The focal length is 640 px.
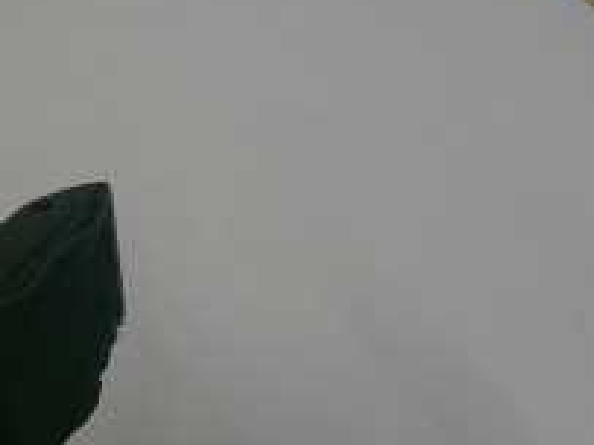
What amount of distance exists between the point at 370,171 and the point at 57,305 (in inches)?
6.54

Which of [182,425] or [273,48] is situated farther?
[273,48]

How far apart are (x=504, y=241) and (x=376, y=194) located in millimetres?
51

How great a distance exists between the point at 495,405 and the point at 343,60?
0.158m

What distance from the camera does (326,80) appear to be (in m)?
0.261

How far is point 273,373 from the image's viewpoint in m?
0.171

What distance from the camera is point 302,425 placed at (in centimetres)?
16.4

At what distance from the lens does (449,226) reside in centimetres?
22.5

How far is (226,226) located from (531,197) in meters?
0.127

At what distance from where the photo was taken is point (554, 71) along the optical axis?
0.324 m

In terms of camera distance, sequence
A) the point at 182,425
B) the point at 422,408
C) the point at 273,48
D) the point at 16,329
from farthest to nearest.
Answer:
the point at 273,48 → the point at 422,408 → the point at 182,425 → the point at 16,329

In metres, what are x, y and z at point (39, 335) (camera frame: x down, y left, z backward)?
(0.013, 0.029, -0.075)

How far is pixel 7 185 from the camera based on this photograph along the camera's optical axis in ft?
0.608

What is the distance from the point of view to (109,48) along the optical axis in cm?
23.6

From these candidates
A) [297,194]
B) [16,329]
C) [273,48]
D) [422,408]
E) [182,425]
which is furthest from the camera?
[273,48]

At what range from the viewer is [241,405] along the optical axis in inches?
6.43

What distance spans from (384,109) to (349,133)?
26 millimetres

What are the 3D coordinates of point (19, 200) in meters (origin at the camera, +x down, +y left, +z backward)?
(-0.007, 0.078, -0.184)

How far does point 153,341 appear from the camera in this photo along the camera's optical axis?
0.167 m

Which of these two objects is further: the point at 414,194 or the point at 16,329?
the point at 414,194

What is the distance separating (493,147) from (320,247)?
105 mm

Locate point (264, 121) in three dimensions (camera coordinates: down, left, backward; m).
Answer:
(-0.037, 0.012, -0.234)

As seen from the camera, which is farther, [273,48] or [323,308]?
[273,48]
